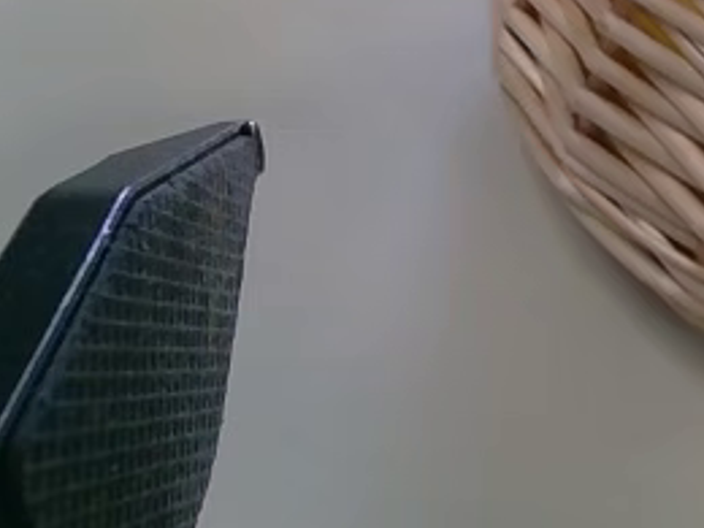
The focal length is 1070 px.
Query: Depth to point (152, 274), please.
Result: About 8.0 cm from the camera.
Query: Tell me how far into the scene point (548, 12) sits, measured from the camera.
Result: Point (548, 12) sits about 20.8 cm away.
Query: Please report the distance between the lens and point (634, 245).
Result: Depth: 21.2 cm.
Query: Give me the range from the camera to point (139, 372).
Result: About 7.7 cm.
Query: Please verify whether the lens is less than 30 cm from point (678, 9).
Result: Yes.
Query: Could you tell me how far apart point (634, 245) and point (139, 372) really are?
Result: About 15.2 cm apart.
